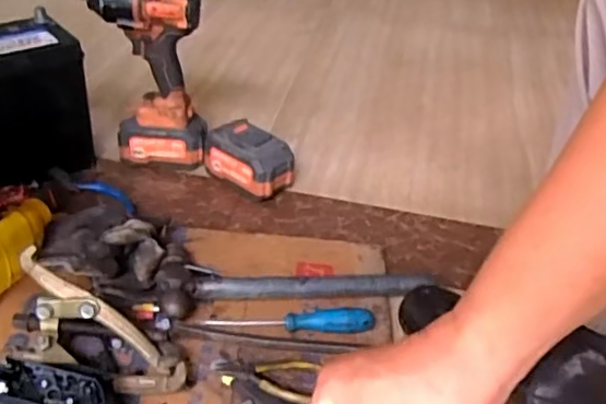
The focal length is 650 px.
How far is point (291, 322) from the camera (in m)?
0.720
